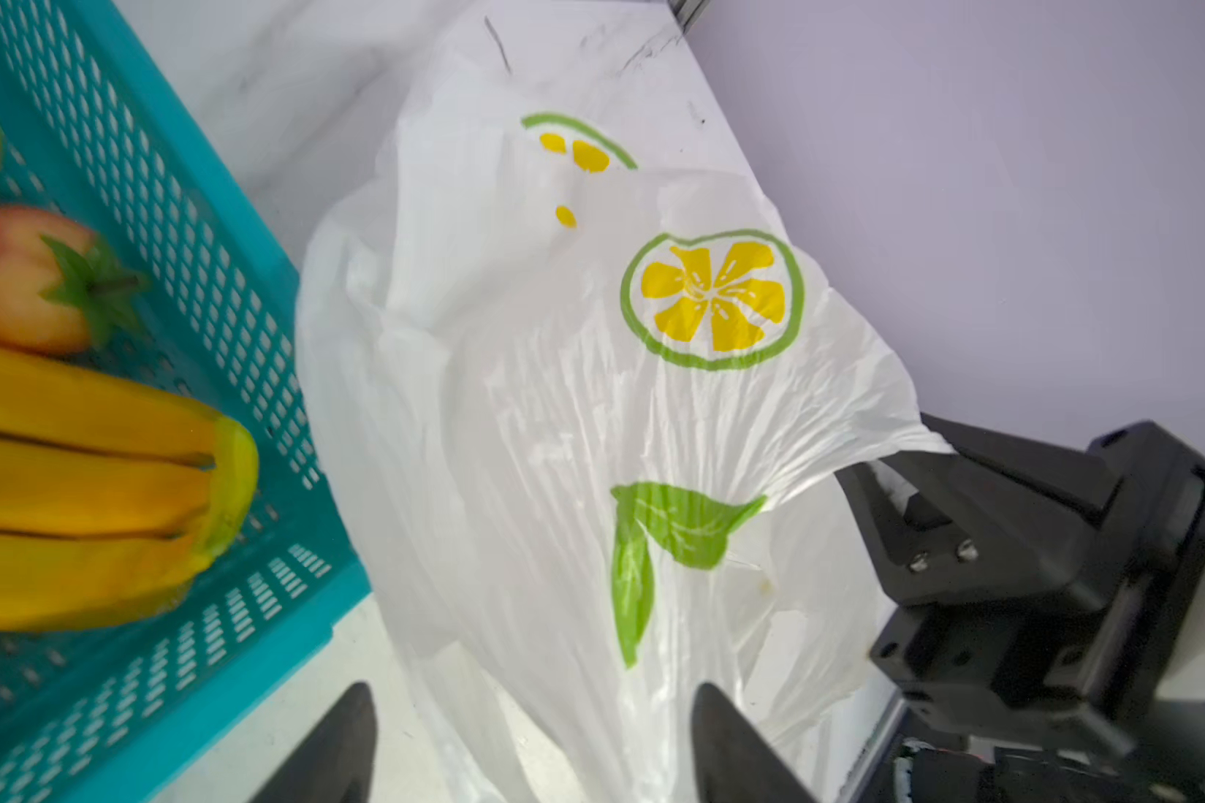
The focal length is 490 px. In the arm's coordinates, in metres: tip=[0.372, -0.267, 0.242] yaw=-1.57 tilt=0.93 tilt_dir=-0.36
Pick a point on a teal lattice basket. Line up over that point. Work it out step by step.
Teal lattice basket: pixel (71, 692)
Spot straight below the gripper: (367, 669)
Gap right in the picture: about -0.124 m
Gap up in the picture: about -0.006 m
Picture right, in the arm's axes = (cos(yaw), sin(yaw)) = (cos(-1.57), sin(-1.57)) = (0.001, -1.000)
Picture up, in the arm's axes = (-sin(yaw), cos(yaw)) = (1.000, 0.001)
Move = gap right * picture right + gap up * picture up = -0.124 * (0.001, -1.000) + (-0.006) * (1.000, 0.001) = (-0.006, 0.124) m
New position = tip + move = (0.372, -0.267) + (-0.006, 0.124) = (0.366, -0.143) m
Length of the move = sqrt((-0.006)^2 + 0.124^2) = 0.124 m
Lined up already (within 0.02 m)? 0.124 >= 0.02, so no
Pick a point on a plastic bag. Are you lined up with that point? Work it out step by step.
Plastic bag: pixel (709, 394)
Spot straight below the gripper: (367, 669)
Gap right in the picture: about 0.066 m
Gap up in the picture: about 0.080 m
Picture right, in the arm's axes = (cos(yaw), sin(yaw)) = (cos(-1.57), sin(-1.57)) = (0.001, -1.000)
Picture up, in the arm's axes = (-sin(yaw), cos(yaw)) = (1.000, 0.001)
Move = gap right * picture right + gap up * picture up = 0.066 * (0.001, -1.000) + 0.080 * (1.000, 0.001) = (0.080, -0.066) m
New position = tip + move = (0.372, -0.267) + (0.080, -0.066) = (0.452, -0.333) m
Length of the move = sqrt(0.080^2 + (-0.066)^2) = 0.104 m
Lined up (within 0.02 m)? 0.104 >= 0.02, so no
